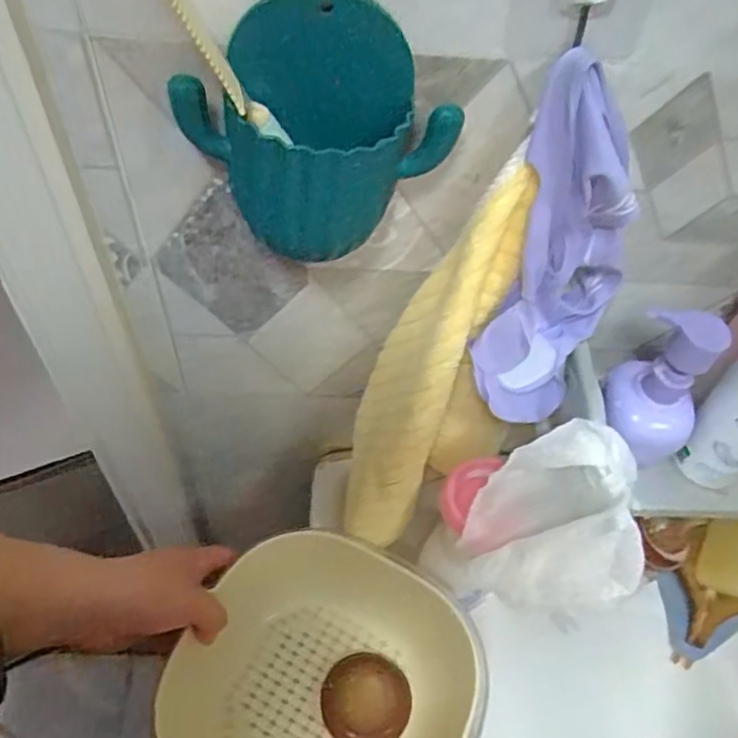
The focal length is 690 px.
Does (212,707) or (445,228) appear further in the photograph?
(212,707)

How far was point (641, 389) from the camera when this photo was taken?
0.448 meters

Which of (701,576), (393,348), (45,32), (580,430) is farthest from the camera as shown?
(701,576)

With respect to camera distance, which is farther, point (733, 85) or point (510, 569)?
point (510, 569)

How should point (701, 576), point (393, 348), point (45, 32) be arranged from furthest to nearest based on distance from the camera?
point (701, 576) > point (393, 348) > point (45, 32)

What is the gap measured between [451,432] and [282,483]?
0.237 m

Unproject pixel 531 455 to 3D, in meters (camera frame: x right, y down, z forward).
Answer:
(0.100, 0.054, 0.425)

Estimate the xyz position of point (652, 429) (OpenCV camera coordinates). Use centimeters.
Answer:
(18.7, 4.0, 45.3)

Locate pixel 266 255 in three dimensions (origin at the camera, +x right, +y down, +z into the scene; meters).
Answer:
(-0.066, -0.073, 0.442)

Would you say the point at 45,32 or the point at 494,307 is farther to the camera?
the point at 494,307

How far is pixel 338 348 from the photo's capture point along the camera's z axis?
0.523 m

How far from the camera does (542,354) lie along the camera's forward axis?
43.1 centimetres

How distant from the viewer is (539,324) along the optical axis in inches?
16.38

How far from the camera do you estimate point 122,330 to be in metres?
0.512

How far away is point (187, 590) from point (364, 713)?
149 millimetres

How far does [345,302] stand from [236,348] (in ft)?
0.323

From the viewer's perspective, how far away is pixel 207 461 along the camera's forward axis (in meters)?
0.648

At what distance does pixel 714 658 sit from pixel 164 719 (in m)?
0.463

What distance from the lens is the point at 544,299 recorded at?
411mm

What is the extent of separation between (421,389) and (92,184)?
230 mm

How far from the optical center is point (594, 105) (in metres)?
0.323

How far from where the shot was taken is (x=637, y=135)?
14.51 inches
